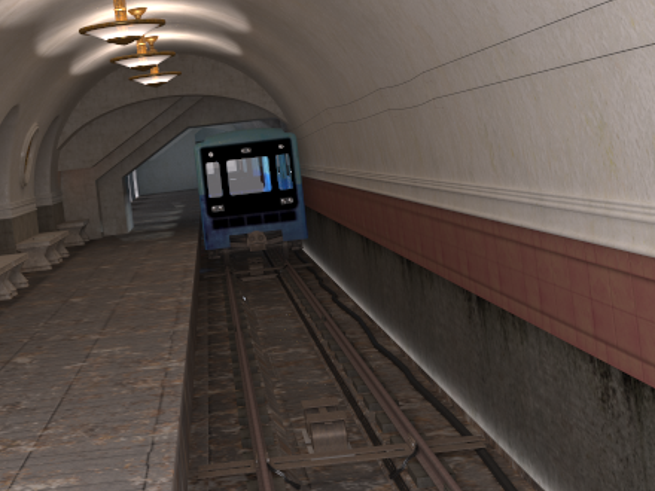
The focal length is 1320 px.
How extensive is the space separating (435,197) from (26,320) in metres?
5.50

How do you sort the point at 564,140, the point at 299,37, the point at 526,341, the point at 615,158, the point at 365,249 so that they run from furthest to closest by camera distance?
the point at 365,249 → the point at 299,37 → the point at 526,341 → the point at 564,140 → the point at 615,158

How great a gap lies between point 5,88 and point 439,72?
10.3 meters

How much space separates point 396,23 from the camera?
1099cm

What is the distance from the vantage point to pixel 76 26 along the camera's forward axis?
1929 cm

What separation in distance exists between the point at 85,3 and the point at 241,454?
7.95 meters

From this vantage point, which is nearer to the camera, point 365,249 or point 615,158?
point 615,158

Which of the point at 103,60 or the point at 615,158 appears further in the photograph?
the point at 103,60

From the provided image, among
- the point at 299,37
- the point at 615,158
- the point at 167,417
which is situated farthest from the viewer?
the point at 299,37

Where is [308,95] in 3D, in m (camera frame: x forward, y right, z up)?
(21.64, -0.31, 2.45)

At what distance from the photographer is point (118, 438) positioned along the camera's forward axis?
8.26m

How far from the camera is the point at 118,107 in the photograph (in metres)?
29.3

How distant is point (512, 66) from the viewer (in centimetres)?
826

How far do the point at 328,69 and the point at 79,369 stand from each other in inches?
279

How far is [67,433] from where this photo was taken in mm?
8547

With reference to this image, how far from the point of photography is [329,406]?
42.6ft

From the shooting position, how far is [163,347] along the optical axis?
1200 centimetres

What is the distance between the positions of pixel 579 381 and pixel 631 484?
3.16 ft

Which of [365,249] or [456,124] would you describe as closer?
[456,124]

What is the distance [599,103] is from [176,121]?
83.4 feet

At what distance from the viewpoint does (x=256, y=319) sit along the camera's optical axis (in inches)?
876

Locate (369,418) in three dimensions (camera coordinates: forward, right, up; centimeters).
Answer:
(1309, 39, -167)

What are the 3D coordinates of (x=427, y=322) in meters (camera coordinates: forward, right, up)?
(14.63, 1.07, -0.82)
